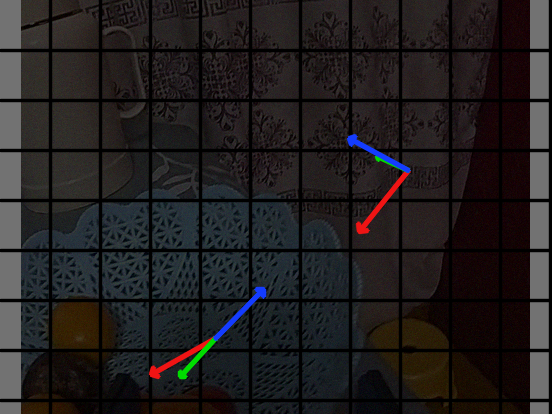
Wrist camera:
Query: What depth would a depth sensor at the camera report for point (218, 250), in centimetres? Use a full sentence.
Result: The range from the camera to point (218, 250) is 28 cm.
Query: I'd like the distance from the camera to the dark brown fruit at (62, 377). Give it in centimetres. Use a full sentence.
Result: From the lens, the dark brown fruit at (62, 377) is about 19 cm away.
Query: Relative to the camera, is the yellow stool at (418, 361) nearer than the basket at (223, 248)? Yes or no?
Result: no
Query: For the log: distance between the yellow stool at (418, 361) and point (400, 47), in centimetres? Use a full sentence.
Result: Going straight from the yellow stool at (418, 361) to point (400, 47) covers 65 cm.
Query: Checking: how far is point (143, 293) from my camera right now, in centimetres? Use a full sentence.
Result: The z-distance from the camera to point (143, 293) is 28 cm.
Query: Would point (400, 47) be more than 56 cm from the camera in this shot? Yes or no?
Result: yes
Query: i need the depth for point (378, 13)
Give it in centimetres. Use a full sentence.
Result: From the viewpoint of this photo, point (378, 13) is 77 cm away.
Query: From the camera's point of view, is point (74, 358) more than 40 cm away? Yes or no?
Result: no
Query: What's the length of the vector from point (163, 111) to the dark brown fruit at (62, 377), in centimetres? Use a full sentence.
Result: As the crow flies, point (163, 111) to the dark brown fruit at (62, 377) is 59 cm.
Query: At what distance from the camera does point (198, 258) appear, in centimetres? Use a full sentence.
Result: The estimated depth of point (198, 258) from the camera is 28 cm.
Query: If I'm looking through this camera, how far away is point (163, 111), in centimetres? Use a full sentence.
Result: The distance between the lens and point (163, 111) is 72 cm.
